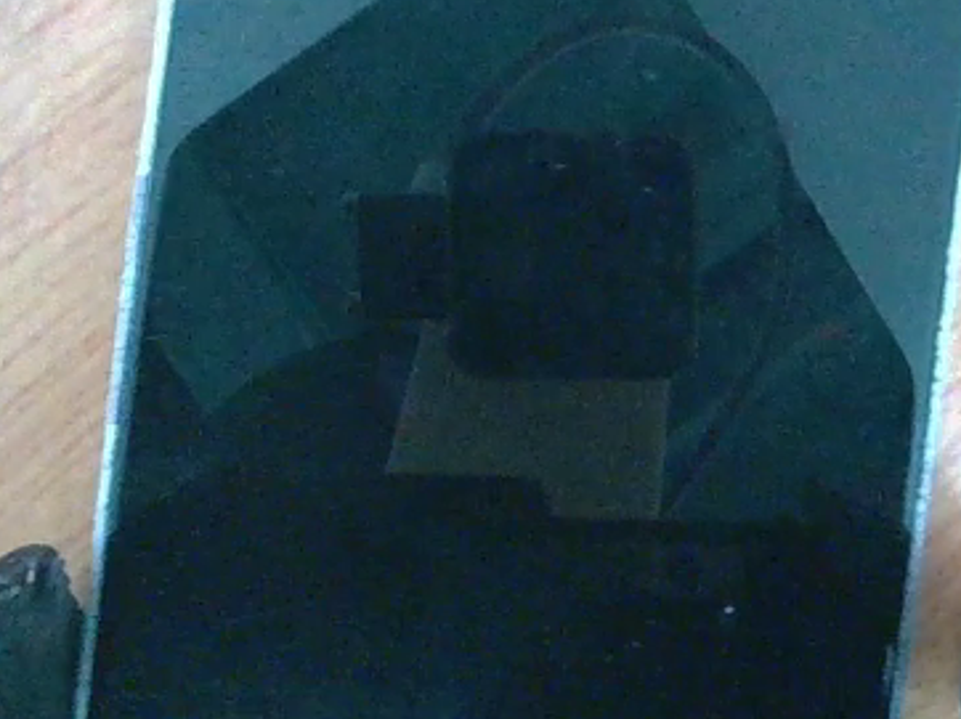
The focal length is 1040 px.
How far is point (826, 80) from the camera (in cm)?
9.4
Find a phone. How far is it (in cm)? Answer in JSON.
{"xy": [545, 242], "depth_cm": 9.4}
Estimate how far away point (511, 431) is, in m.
0.09
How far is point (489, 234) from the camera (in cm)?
9.4
